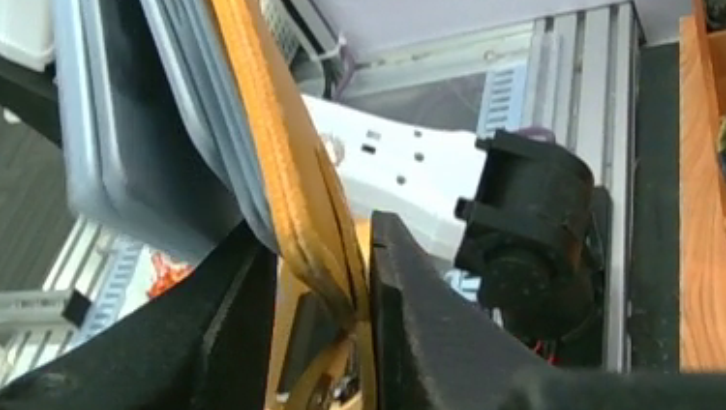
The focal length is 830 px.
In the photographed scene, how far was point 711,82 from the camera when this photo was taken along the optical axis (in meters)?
0.574

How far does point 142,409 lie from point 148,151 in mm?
63

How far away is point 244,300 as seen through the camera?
0.106 meters

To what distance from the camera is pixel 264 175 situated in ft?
0.383

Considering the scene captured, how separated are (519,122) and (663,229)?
6.19 inches

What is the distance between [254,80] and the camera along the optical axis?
0.379 ft

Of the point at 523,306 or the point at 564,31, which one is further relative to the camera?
the point at 564,31

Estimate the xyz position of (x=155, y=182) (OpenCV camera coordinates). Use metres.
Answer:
(-0.031, -0.003, 0.123)

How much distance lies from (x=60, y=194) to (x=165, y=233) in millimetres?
2544

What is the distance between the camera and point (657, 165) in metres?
0.633

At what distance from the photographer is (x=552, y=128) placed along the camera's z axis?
0.679 m

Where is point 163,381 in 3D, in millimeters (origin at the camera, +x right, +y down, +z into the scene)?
(-18, 16, 76)

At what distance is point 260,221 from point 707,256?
0.496 m

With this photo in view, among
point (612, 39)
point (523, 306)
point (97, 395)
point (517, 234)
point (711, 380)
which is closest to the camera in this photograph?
point (711, 380)

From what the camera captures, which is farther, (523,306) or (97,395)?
(523,306)

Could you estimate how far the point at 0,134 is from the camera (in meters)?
2.973

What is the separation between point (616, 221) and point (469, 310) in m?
0.538

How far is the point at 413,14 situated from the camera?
2.623ft

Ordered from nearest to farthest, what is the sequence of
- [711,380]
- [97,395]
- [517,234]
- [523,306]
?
[711,380]
[97,395]
[517,234]
[523,306]

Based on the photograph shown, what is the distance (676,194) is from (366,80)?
13.25 inches

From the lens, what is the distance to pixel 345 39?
84.4 centimetres

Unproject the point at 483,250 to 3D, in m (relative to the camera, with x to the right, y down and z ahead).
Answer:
(0.067, 0.025, 0.474)
